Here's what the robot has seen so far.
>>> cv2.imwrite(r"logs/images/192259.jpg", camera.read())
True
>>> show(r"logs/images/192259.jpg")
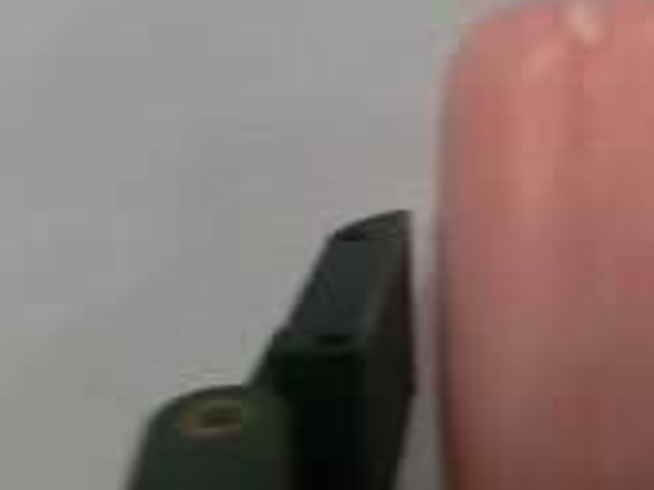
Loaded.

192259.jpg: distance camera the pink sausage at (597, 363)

Somewhere near 7.5 centimetres.

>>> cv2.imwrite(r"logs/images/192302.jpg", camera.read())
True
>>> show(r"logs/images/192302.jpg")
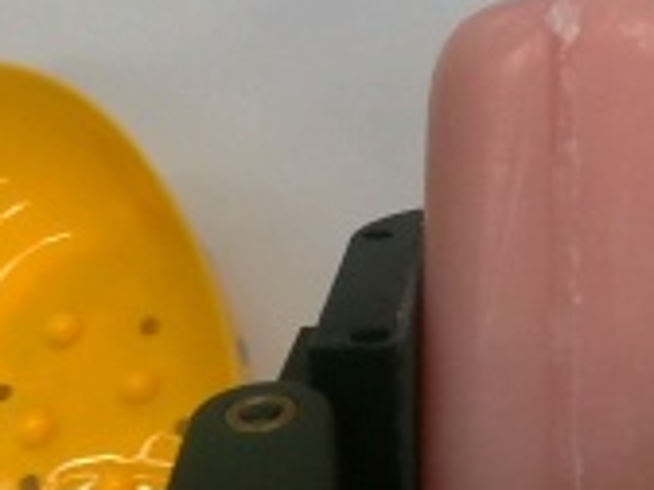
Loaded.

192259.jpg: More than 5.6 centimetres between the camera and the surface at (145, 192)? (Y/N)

Y

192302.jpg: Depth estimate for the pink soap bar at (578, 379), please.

7.6 centimetres or so.

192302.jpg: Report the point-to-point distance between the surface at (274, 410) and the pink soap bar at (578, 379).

I get 2.9 centimetres.

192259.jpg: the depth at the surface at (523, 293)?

Roughly 7.8 centimetres.

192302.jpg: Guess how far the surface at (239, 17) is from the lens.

24.5 centimetres or so.

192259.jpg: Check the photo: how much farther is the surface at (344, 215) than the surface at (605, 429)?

It's 5.7 centimetres deeper.

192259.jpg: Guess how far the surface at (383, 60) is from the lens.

Looks like 13.4 centimetres.

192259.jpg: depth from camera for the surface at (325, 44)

That's 13.5 centimetres.

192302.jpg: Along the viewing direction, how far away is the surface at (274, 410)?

The depth is 8.1 centimetres.

